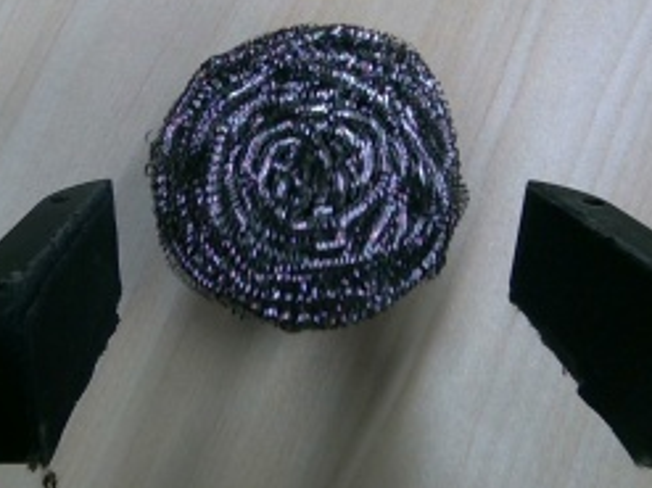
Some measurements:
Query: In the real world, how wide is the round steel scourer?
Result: 54 mm, roughly.
